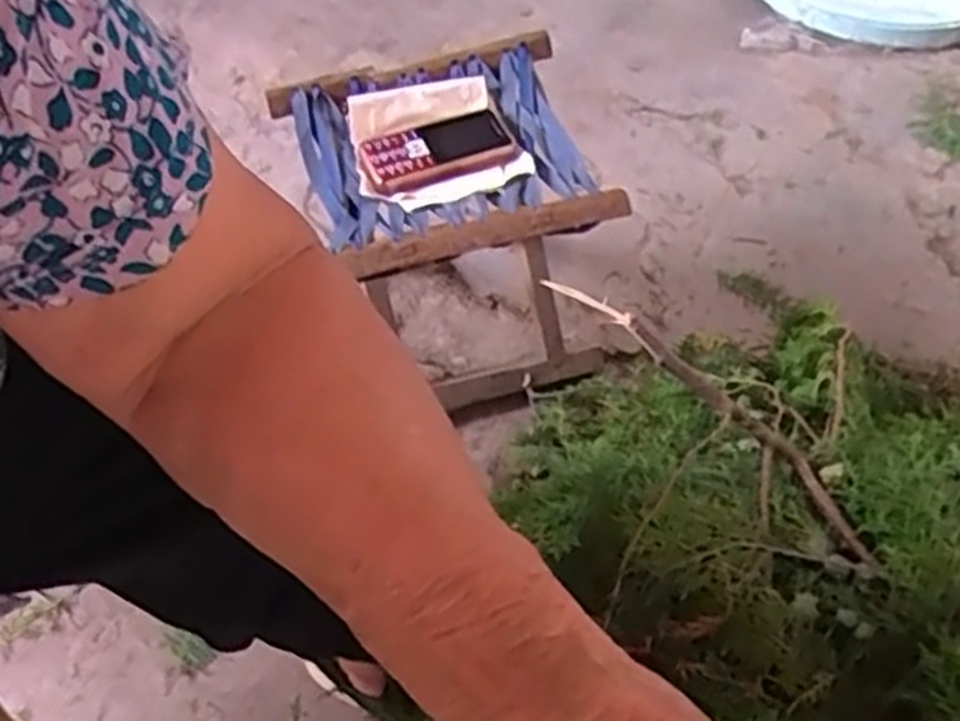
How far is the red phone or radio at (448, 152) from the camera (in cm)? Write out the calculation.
Edges: (364, 172), (510, 132)
Physical size ≈ 12.5 cm
Size in the image = sqrt((510 - 364)^2 + (172 - 132)^2) = 151 px
Focal length ≈ 900 px
Depth = focal length * physical size / size in the image = 900 * 12.5 / 151 = 74.5 cm
